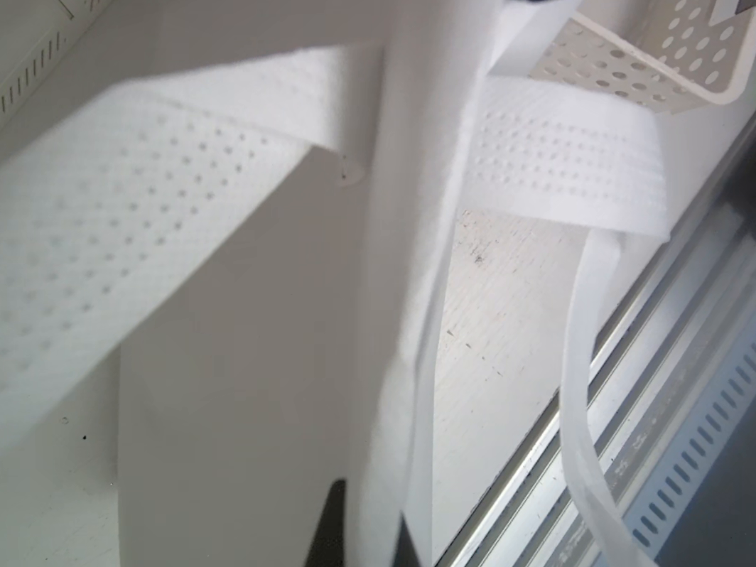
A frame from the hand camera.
Please report the left/right offset of the perforated basket seen at (662, 74) from the gripper. Right by 17 cm.
Along the gripper's pointing direction, would the perforated basket seen at (662, 74) lie beyond a 30 cm advance? No.
Using the camera on my hand, how far up or down is the perforated basket seen at (662, 74) from where I point? Up by 4 cm.
